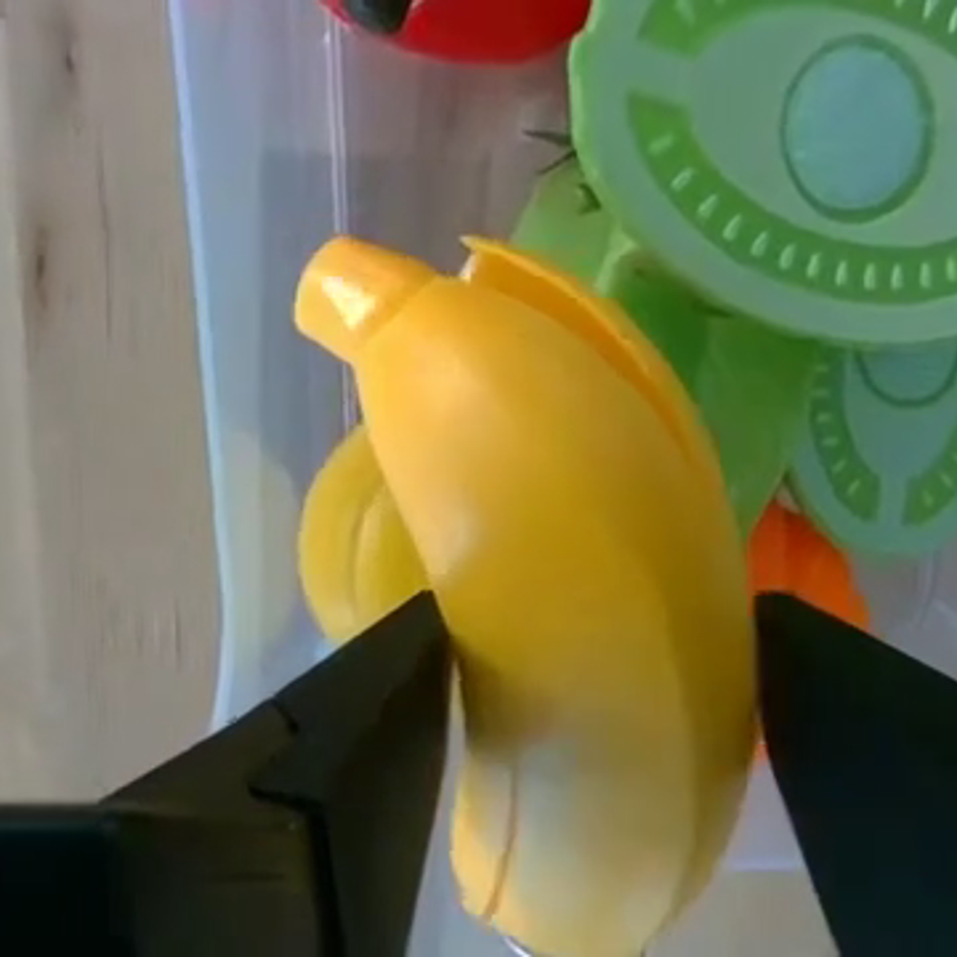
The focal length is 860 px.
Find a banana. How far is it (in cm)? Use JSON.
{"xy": [530, 421], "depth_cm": 8.5}
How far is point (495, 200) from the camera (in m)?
0.164
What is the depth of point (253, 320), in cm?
17.0
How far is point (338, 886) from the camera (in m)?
0.061
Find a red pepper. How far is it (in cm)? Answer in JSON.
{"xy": [514, 41], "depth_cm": 14.5}
